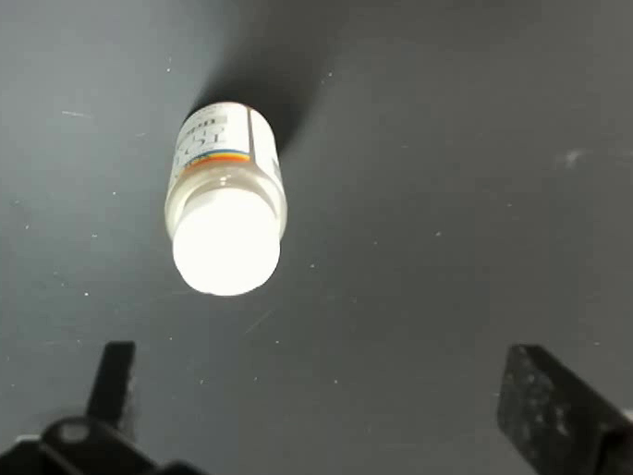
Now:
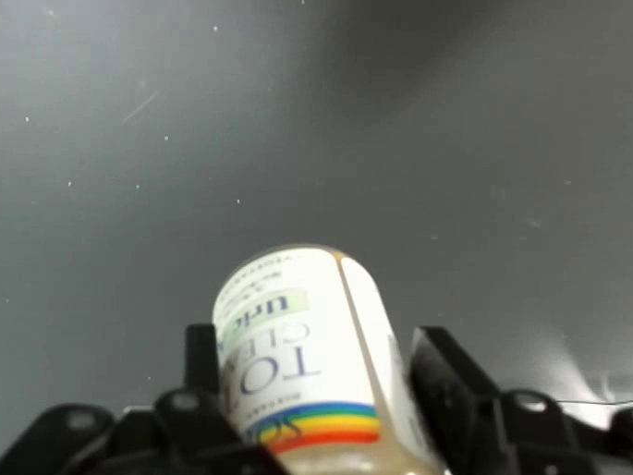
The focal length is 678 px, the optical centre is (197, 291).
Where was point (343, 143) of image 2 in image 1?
[415, 332]
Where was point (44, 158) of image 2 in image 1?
[182, 365]
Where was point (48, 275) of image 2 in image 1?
[182, 453]
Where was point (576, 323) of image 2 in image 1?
hidden
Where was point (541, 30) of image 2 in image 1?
[554, 242]
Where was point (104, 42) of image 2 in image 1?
hidden
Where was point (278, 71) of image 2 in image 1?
[361, 288]
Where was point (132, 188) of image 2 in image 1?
[251, 379]
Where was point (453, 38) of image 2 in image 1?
[490, 254]
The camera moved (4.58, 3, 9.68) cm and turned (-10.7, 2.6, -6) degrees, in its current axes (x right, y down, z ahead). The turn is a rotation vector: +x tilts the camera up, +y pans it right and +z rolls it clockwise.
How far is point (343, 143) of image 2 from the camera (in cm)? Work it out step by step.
Match in image 1: (415, 332)
Lens distortion: small
Corrected for the turn = (415, 332) rotated by (10.7, -2.6, 6) degrees = (383, 226)
Shift in y = 226 − 143 = 83 px
Pixels from centre = 226 − 291 = -65 px
Depth = (focal length × move down − pixels from centre × move ahead) / shift = (678 × 3 − (-65) × 9.68) / 83 = (2034 − (-629.2)) / 83 = 2663.2 / 83 = 32.1 cm
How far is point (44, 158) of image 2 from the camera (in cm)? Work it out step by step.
Match in image 1: (182, 365)
Lens distortion: small
Corrected for the turn = (182, 365) rotated by (10.7, -2.6, 6) degrees = (150, 235)
Shift in x = 150 − 44 = 106 px
Pixels from centre = 150 − 197 = -47 px
Depth = (focal length × move right − pixels from centre × move ahead) / shift = (678 × 4.58 − (-47) × 9.68) / 106 = (3105.24 − (-454.96)) / 106 = 3560.2 / 106 = 33.6 cm
